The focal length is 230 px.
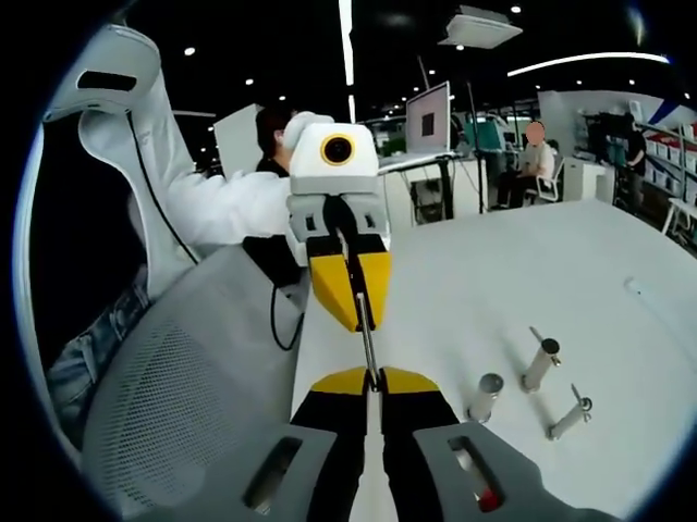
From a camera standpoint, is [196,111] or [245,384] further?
[196,111]

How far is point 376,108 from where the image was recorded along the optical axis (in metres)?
4.201

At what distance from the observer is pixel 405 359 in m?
0.248

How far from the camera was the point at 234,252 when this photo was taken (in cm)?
30.0

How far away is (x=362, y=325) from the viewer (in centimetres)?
12.1

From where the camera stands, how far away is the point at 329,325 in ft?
1.072

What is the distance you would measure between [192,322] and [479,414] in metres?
0.303

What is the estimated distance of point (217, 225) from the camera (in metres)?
0.283

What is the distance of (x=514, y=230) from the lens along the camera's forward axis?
0.471 meters

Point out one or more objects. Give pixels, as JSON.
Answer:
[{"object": "thin wire cotter pin", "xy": [368, 338]}]

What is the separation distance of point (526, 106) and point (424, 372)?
5894 millimetres

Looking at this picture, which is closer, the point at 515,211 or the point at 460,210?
the point at 515,211

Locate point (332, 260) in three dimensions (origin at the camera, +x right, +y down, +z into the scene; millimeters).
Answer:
(-18, -3, 137)

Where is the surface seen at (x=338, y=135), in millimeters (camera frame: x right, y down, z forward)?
(-19, -101, 158)

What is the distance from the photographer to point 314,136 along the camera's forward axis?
156mm

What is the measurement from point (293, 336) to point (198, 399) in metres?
0.181

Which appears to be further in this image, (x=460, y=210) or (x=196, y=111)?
(x=196, y=111)

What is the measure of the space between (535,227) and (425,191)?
208.8 cm
